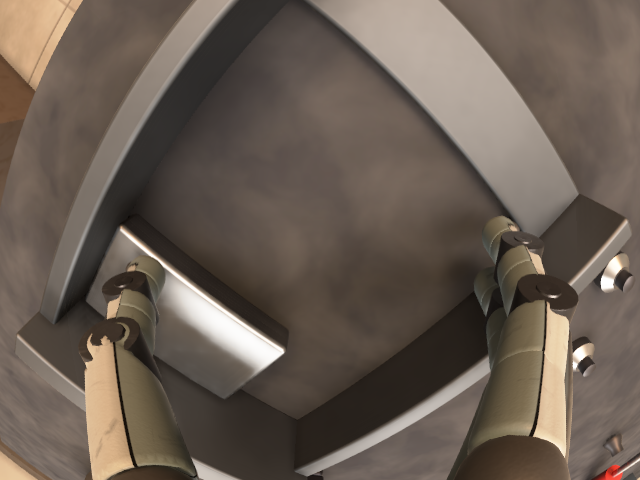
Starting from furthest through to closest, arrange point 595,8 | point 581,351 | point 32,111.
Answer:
point 581,351 → point 32,111 → point 595,8

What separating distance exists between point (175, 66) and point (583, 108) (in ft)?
0.584

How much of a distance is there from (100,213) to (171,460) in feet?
0.302

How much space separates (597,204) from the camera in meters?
0.115

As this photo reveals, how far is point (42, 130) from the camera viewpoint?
122 mm

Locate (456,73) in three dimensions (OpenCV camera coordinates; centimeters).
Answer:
(5.4, -6.6, 11.0)

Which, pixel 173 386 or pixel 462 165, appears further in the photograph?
pixel 173 386

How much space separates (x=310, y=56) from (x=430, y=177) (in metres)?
0.071

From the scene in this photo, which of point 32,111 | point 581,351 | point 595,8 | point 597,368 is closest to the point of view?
point 595,8

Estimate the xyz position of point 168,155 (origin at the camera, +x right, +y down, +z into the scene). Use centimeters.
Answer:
(-6.7, -3.7, 13.1)

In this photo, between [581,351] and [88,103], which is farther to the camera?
[581,351]

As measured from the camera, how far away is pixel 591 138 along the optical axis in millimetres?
122

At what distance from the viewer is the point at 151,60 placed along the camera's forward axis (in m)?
0.078

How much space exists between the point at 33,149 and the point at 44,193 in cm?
2.6

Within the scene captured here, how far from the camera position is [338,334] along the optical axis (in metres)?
0.168

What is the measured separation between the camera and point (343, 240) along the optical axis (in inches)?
5.77

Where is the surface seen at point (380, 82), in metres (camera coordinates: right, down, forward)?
(0.024, -0.063, 0.119)

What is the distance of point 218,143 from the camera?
12.9 cm

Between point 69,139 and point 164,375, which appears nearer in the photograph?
point 69,139

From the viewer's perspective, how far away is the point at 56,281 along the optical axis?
11.0cm

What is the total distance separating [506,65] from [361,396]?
184mm

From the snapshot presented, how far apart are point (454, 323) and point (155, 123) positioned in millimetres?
158

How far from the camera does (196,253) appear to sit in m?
0.150
